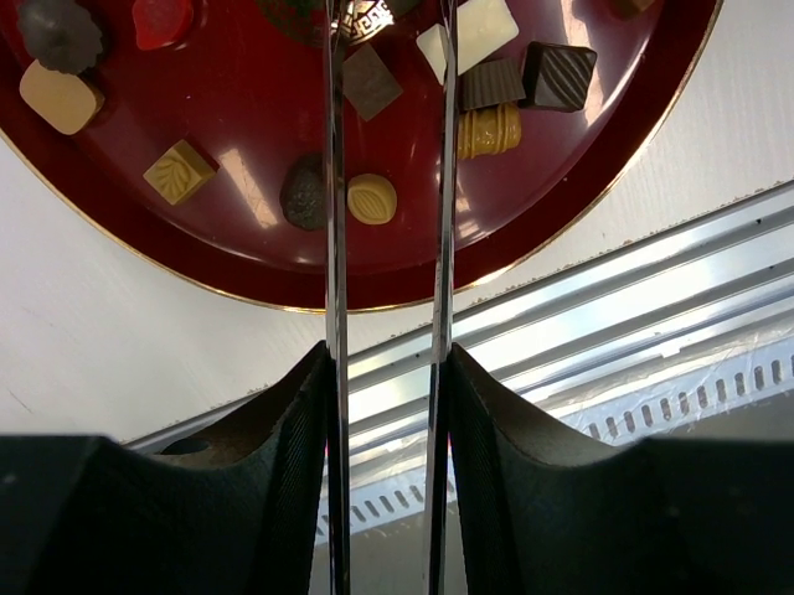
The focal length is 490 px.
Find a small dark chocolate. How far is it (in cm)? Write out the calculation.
Position in the image: (558, 71)
Edges: (523, 74), (590, 81)
Span in the image = sqrt((590 - 523)**2 + (81 - 74)**2) = 67 px
True span ~ 2.7 cm
Depth = focal length * true span / span in the image = 490 * 2.7 / 67 = 19.7 cm
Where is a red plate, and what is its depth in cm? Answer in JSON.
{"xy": [238, 89], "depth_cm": 21.3}
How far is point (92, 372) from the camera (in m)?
0.28
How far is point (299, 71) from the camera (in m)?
0.21
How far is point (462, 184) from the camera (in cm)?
23.3
